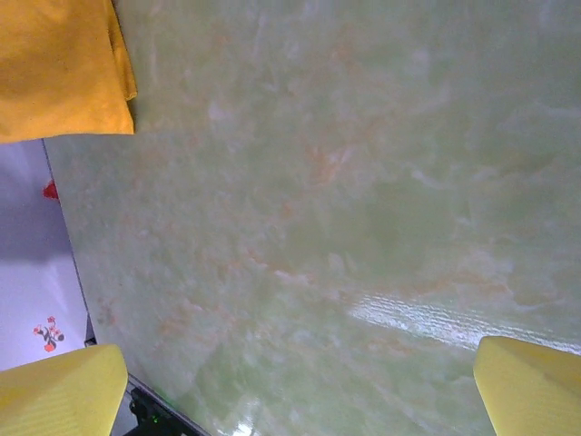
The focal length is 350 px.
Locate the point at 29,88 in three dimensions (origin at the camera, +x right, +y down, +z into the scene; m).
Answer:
(-0.247, -0.122, 0.328)

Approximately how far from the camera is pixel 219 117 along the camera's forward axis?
29.9 cm

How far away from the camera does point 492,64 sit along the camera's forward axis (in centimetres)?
16.6

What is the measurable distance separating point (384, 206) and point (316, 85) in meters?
0.09

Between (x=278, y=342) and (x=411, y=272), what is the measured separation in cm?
15.7

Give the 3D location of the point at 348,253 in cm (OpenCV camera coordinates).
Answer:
(3.8, 2.5, 24.7)

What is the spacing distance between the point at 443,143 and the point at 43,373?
191mm

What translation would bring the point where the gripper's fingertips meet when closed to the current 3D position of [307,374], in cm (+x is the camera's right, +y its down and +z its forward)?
(1.1, 9.9, 21.4)

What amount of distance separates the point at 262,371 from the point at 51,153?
1.729 ft

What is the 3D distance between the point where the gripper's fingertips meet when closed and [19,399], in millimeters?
60

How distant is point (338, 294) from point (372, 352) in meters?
0.05

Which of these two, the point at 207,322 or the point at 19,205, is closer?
the point at 207,322

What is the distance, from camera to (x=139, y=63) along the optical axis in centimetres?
35.7

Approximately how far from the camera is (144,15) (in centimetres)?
33.3

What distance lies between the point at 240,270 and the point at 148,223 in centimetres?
16.5

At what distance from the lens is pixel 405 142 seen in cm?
20.2

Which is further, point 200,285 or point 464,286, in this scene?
point 200,285

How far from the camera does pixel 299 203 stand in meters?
0.27

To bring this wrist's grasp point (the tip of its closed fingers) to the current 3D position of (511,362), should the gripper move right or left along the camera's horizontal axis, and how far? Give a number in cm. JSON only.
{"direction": "right", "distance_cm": 4.7}

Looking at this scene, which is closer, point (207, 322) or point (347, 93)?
point (347, 93)

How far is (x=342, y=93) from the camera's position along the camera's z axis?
22.0cm

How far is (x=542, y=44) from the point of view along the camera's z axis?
0.15 m

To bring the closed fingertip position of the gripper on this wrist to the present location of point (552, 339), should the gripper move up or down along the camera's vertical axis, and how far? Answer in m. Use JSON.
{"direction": "down", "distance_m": 0.025}

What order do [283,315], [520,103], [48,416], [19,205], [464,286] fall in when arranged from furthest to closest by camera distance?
[19,205] > [283,315] > [464,286] > [520,103] > [48,416]

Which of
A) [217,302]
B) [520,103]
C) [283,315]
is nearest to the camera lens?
[520,103]

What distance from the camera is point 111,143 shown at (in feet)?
1.45

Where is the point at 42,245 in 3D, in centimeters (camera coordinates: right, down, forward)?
(-48.3, 5.2, 67.3)
